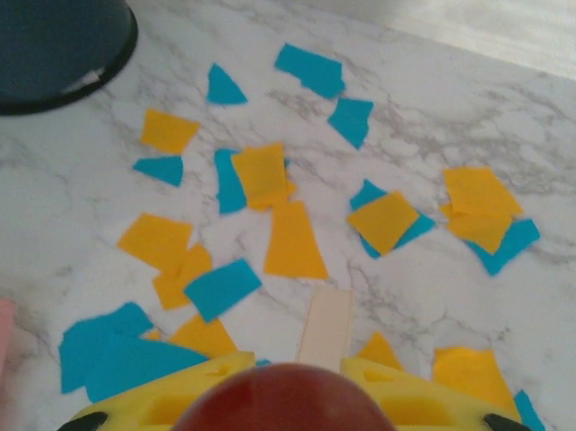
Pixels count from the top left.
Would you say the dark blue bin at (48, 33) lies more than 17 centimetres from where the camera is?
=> yes
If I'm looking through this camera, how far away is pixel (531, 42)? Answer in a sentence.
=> Pixel (531, 42) is at a depth of 45.4 centimetres.
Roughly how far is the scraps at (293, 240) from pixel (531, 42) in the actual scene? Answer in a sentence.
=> As the crow flies, the scraps at (293, 240) to pixel (531, 42) is 37.6 centimetres.
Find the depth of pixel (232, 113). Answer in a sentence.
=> The distance from the camera to pixel (232, 113) is 42.5 centimetres.
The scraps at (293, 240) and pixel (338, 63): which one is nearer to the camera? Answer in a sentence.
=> Of pixel (338, 63) and the scraps at (293, 240), the one nearer the lens is the scraps at (293, 240).
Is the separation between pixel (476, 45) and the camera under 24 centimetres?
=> no
